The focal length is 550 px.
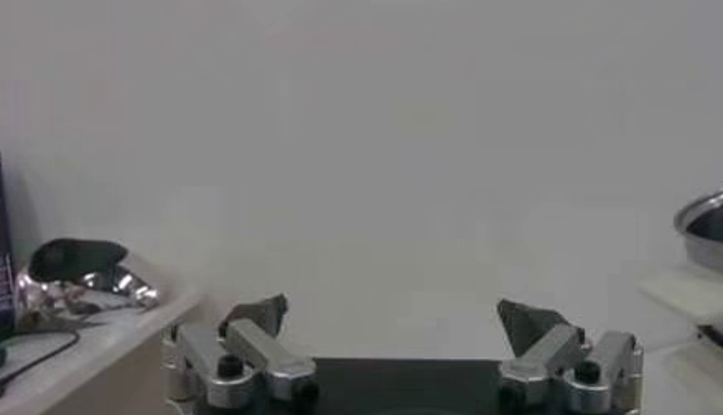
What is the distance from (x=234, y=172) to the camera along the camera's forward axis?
0.744m

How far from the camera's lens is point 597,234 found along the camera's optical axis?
680mm

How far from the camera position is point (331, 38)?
2.320 feet

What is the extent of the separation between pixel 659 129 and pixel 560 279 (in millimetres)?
221

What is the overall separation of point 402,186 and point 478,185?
0.098m

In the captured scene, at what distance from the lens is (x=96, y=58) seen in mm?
759

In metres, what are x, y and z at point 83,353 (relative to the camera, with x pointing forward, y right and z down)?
(0.553, -0.279, 0.145)

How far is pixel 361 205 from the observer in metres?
0.722

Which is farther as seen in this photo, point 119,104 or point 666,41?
point 119,104

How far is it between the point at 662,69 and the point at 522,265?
295 mm

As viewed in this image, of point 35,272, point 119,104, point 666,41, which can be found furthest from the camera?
point 119,104

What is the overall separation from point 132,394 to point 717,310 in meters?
0.756

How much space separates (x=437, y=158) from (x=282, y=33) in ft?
0.868

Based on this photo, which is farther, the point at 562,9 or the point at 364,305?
the point at 364,305

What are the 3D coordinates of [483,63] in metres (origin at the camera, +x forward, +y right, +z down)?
(0.680, 0.155, -0.183)

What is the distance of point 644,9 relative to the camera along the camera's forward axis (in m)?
0.643

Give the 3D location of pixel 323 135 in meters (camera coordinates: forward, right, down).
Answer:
(0.721, -0.050, -0.095)

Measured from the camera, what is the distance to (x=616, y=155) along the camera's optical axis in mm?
665

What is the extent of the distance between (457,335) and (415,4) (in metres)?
0.434

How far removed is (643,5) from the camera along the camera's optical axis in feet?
2.109

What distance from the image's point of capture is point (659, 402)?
0.598 metres

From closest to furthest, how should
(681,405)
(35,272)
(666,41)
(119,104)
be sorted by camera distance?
(681,405) → (666,41) → (35,272) → (119,104)

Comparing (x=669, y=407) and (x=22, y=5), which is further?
(x=22, y=5)
